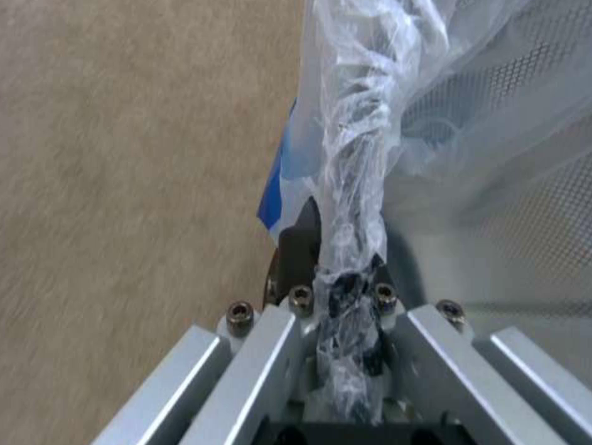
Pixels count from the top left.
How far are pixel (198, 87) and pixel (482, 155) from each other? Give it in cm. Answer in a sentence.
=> Taking depth into account, pixel (198, 87) and pixel (482, 155) are 42.2 cm apart.
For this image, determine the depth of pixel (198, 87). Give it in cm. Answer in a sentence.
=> Pixel (198, 87) sits 48.9 cm from the camera.
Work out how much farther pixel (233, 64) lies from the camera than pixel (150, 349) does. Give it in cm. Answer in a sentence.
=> The depth gap between pixel (150, 349) and the farther pixel (233, 64) is 16.6 cm.
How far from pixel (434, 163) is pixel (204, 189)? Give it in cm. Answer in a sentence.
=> The estimated distance from pixel (434, 163) to pixel (204, 189) is 32.5 cm.
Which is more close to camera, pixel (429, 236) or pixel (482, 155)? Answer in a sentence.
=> In the comparison between pixel (429, 236) and pixel (482, 155), the closer to the camera is pixel (482, 155).
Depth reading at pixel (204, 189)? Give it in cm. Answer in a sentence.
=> From the viewpoint of this photo, pixel (204, 189) is 44.5 cm away.
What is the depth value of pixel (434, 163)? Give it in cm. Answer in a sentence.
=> Pixel (434, 163) lies at roughly 21.9 cm from the camera.
